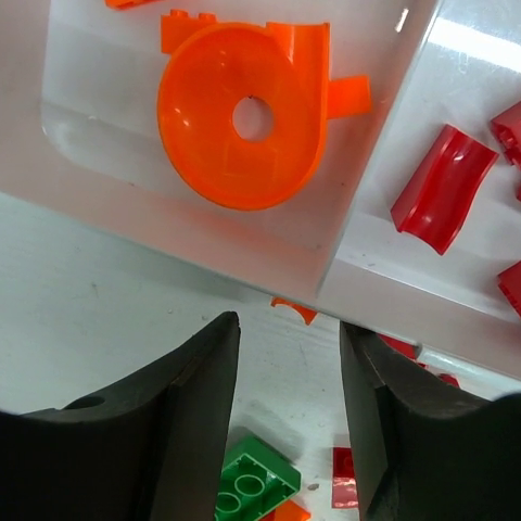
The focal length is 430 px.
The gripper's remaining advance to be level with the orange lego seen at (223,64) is 0.03 meters.
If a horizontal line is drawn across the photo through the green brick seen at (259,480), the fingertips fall above it.
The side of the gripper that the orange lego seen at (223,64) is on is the left.
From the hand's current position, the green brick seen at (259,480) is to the left.
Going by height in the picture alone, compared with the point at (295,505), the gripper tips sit higher.
